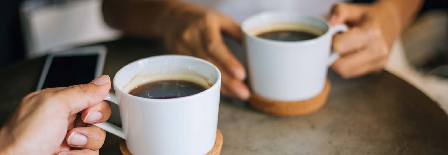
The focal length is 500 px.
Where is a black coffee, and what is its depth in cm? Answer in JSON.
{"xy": [167, 89], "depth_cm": 41.3}
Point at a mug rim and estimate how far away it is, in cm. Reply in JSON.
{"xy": [170, 99], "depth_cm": 35.9}
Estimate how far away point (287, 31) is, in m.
0.523
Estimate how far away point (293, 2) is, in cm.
70.4
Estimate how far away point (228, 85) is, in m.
0.503
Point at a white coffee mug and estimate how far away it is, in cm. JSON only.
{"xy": [288, 56], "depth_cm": 44.9}
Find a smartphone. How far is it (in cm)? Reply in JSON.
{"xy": [72, 67], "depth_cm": 54.4}
